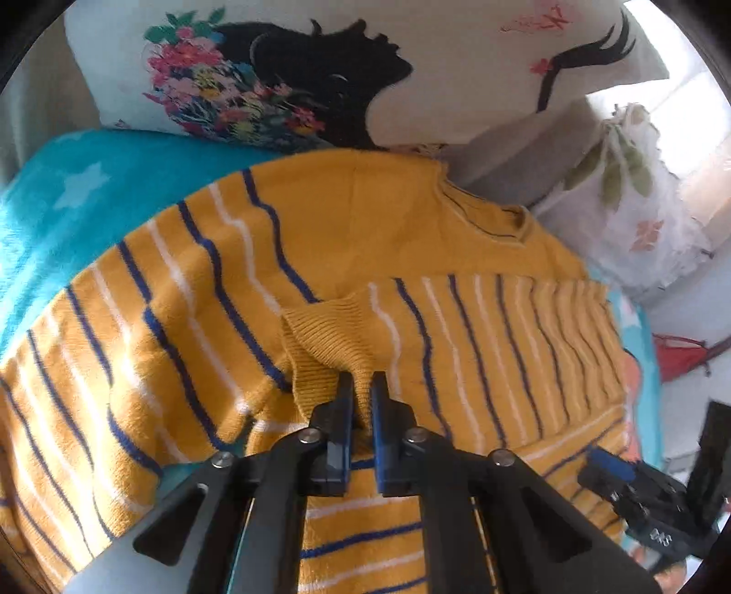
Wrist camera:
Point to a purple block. purple block not visible
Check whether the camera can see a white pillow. yes
